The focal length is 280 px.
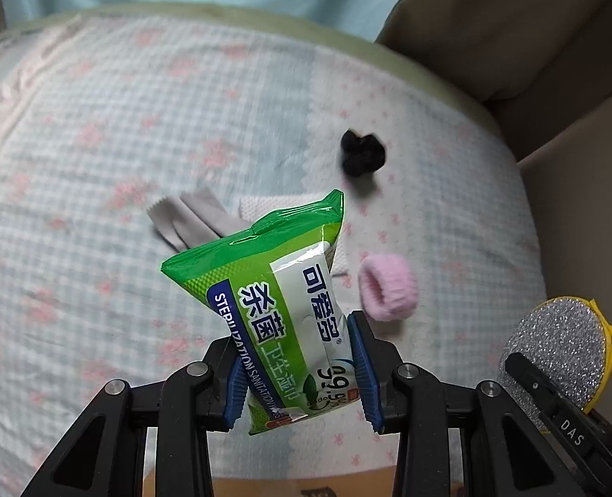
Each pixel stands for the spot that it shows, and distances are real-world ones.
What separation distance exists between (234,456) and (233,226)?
241 mm

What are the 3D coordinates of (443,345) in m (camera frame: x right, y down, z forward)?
(0.182, 0.128, 0.330)

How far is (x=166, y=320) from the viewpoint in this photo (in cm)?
24.3

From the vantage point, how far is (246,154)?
314mm

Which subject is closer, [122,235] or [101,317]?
[101,317]

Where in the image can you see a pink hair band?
[389, 286]

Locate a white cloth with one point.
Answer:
(267, 206)

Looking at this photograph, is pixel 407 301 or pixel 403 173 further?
pixel 403 173

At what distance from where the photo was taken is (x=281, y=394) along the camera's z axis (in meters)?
0.10

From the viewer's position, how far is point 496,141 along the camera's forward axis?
517 millimetres

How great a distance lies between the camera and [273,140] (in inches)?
13.03

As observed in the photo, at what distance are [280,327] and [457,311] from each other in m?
0.35

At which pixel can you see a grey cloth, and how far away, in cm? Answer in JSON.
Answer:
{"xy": [188, 226], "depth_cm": 26.4}

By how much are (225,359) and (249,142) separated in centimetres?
28.8

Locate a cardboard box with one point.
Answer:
[303, 493]

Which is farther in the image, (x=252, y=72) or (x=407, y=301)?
(x=252, y=72)

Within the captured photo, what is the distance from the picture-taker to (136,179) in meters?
0.26

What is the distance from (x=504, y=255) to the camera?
41.5cm

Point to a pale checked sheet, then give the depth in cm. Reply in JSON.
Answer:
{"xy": [73, 193], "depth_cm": 23.4}

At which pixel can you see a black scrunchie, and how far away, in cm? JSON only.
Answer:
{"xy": [361, 152], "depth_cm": 32.3}

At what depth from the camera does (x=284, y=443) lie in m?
0.24

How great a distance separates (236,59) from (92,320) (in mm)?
392

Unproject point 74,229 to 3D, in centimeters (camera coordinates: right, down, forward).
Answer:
(-24.5, -2.0, 22.7)
